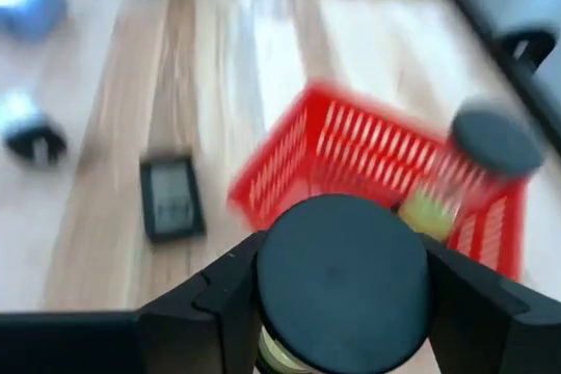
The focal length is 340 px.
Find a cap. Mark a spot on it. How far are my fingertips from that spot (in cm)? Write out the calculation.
Where the fingertips would meet: pixel (340, 245), depth ≈ 10.9 cm
Cap: pixel (345, 269), depth ≈ 8.3 cm
Ahead = object depth - fingertip depth = 8.3 - 10.9 = -2.6 cm
Right of the fingertips ≈ -0.1 cm
Down from the fingertips ≈ 0.2 cm
Straight-line distance = √(ahead² + right² + down²) = √((-2.6)² + (-0.1)² + 0.2²) = 2.6 cm
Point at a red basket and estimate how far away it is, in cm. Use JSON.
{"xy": [379, 170], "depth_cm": 25.4}
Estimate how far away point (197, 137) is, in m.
0.26
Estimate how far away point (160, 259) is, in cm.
20.5
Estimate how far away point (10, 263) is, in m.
0.19
